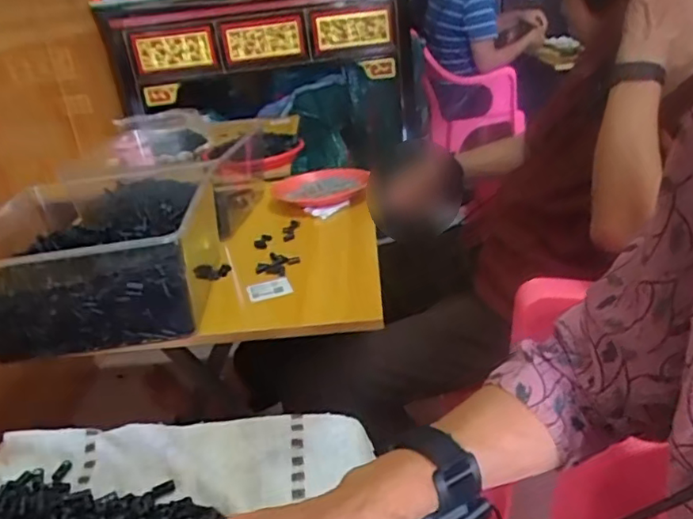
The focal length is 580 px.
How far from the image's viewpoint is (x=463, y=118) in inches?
89.96

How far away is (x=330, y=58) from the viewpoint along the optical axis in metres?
1.950

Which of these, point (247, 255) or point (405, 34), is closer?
point (247, 255)

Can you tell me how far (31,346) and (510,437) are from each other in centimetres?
56.3

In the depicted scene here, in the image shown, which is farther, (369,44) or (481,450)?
(369,44)

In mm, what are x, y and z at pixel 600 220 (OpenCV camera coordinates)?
(308, -48, 699)

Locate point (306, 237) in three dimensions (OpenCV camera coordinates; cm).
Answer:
(-7.0, -3.7, 99.1)

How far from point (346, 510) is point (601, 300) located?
0.670 ft

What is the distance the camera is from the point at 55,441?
21.24 inches

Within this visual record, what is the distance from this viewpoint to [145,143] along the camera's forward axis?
1.272m

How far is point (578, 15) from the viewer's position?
0.815m

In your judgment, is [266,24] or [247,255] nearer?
[247,255]

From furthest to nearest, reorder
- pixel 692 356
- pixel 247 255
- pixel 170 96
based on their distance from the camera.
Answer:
pixel 170 96
pixel 247 255
pixel 692 356

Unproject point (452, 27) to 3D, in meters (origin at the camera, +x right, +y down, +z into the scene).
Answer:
(0.390, -0.854, 2.117)

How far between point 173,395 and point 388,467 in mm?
943

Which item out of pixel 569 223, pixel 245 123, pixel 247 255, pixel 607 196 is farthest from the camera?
pixel 245 123

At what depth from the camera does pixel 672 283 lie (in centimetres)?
29.9

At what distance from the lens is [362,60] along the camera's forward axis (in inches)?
76.95

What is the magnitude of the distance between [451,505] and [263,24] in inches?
66.77

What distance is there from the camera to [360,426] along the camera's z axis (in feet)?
1.784

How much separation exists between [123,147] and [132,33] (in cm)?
61.1

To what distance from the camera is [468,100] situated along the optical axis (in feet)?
7.367

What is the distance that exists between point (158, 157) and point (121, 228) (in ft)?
1.672
